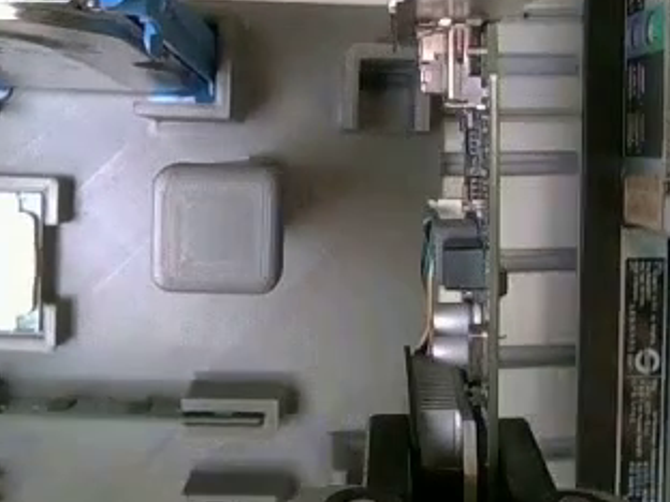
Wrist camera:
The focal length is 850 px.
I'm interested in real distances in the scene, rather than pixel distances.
**Question:** dist the point at (61, 264) to the point at (284, 303)? Roughly is fine. Use a full sentence.
**Answer:** The Euclidean distance from the point at (61, 264) to the point at (284, 303) measures 87 millimeters.

**Question:** depth from camera for the grey fixture near (321, 303)
Roughly is fine. Use a full sentence. It may not be in the frame, in which case answer 'missing'.
**Answer:** The grey fixture near (321, 303) lies at roughly 338 millimeters from the camera.

**Question:** Let me know whether the point at (376, 342) is farther from the camera than 100 millimeters. Write 1 for yes and 0 for no.
**Answer:** 1

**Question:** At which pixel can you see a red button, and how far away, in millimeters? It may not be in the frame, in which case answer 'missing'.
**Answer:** missing

